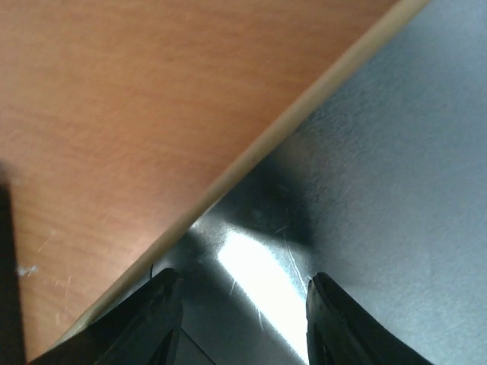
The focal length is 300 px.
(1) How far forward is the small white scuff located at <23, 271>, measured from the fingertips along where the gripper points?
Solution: I'd say 3.2 cm.
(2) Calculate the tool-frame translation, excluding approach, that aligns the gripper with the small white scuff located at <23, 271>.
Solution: It's 10.6 cm to the left and 2.9 cm down in the gripper's frame.
